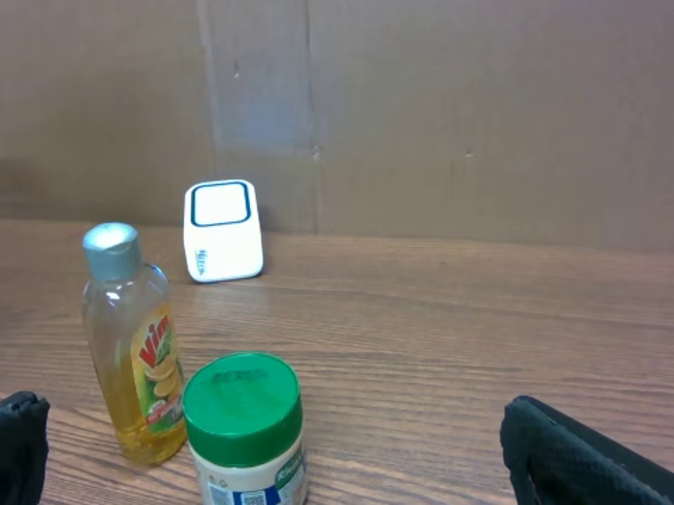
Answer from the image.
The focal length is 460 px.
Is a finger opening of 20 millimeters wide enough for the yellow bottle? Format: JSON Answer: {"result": false}
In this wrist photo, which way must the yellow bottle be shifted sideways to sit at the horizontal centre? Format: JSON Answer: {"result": "right"}
